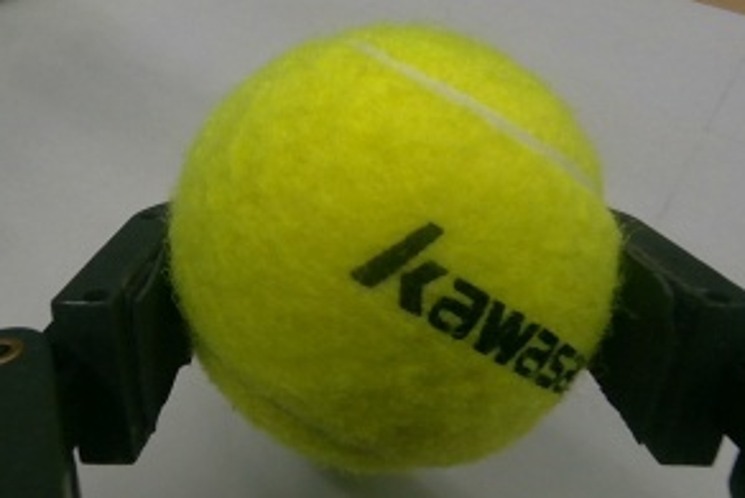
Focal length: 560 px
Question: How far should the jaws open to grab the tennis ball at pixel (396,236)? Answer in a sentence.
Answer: It measures about 49 mm.

